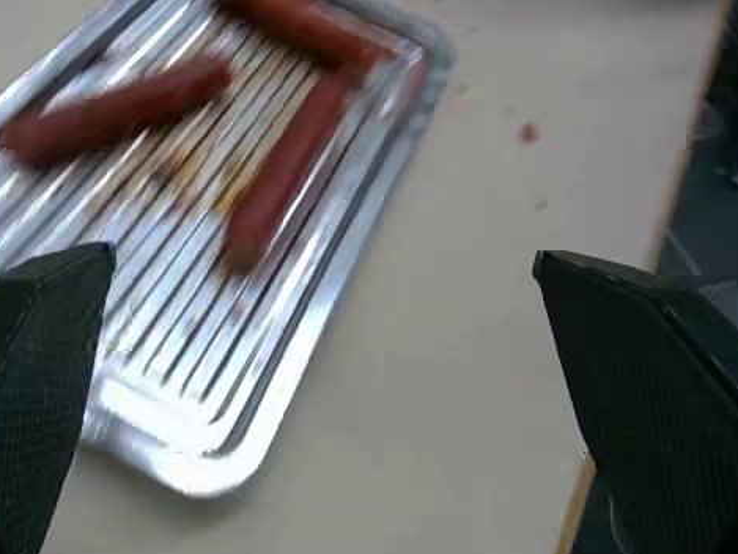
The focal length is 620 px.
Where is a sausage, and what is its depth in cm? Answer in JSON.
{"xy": [43, 139], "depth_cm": 20.5}
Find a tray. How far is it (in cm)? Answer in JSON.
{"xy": [205, 350], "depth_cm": 18.6}
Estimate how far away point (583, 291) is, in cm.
8.6
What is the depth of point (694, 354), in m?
0.06
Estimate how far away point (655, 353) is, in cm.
6.9
